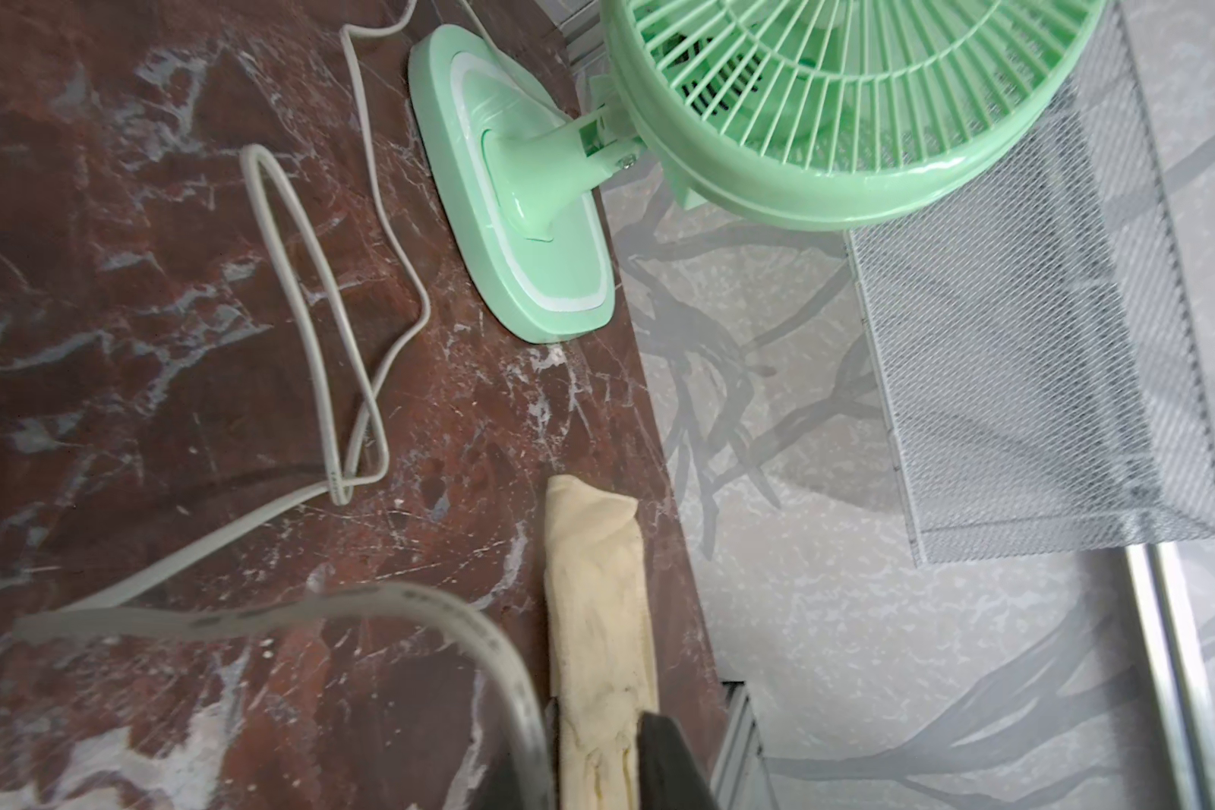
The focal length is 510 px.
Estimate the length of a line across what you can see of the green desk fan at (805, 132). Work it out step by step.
True size ≈ 29.5 cm
Edges: (440, 193), (1054, 92)
Size in the image = √((1054 − 440)² + (193 − 92)²) = 622 px
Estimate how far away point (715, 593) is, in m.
0.618
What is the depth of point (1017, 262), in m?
0.439
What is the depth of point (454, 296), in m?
0.299
